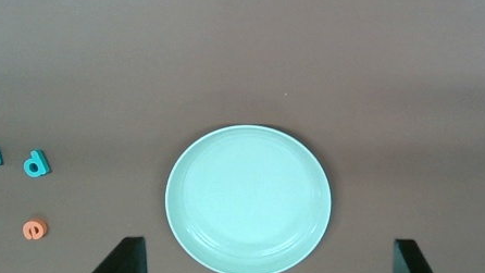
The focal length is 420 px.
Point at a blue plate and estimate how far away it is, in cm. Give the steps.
Position in the image: (247, 190)
Edges: (165, 201), (330, 201)
Apparent span = 330 - 165 = 165 px
Real span: about 19.7 cm
Depth = focal length * real span / apparent span = 420 * 19.7 / 165 = 50.1 cm
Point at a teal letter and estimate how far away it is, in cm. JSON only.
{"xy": [36, 166], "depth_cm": 51.7}
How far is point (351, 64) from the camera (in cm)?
49.7
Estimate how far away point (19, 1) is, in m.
0.477
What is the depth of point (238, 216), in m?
0.530
